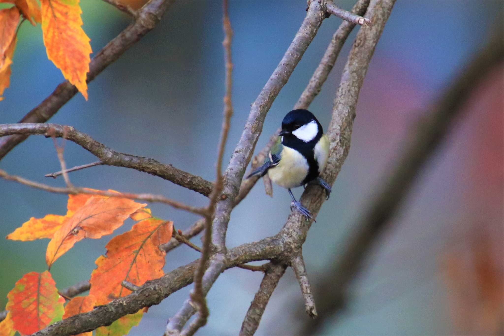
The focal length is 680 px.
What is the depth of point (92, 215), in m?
0.59
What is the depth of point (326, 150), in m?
0.83
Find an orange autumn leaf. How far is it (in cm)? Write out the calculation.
Location: (49, 220)
Edge pixels: (11, 239), (112, 190)
Size in the image = √((112 − 11)² + (239 − 190)²) = 112 px
Physical size ≈ 10.1 cm
Distance = focal length × physical size / size in the image = 680 × 10.1 / 112 = 61.3 cm
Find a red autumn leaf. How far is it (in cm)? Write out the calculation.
Location: (90, 223)
Edge pixels: (45, 254), (130, 199)
Size in the image = √((130 − 45)² + (254 − 199)²) = 101 px
Physical size ≈ 8.7 cm
Distance = focal length × physical size / size in the image = 680 × 8.7 / 101 = 58.6 cm
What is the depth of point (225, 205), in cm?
57.2
